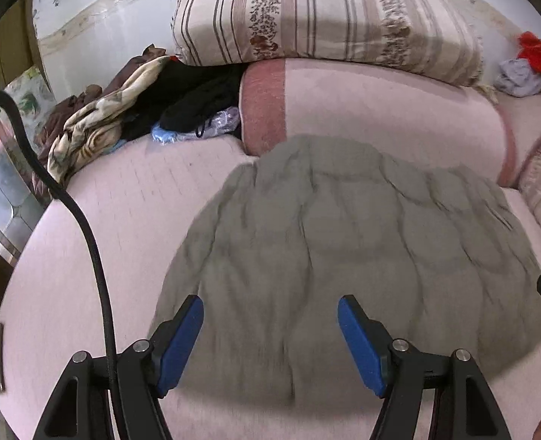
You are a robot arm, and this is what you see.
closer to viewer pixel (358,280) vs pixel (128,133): Pixel (358,280).
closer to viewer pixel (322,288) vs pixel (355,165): Pixel (322,288).
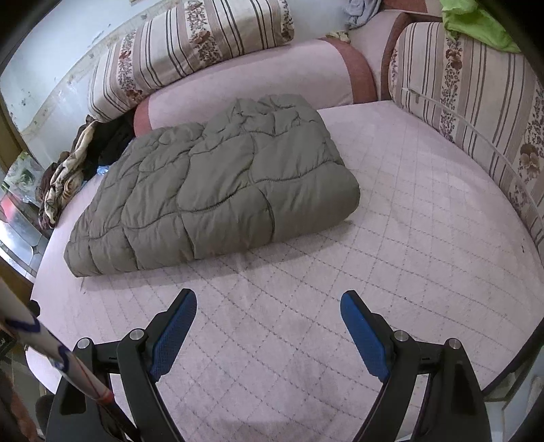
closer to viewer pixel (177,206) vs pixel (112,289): Pixel (177,206).
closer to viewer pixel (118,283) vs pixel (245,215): Pixel (245,215).
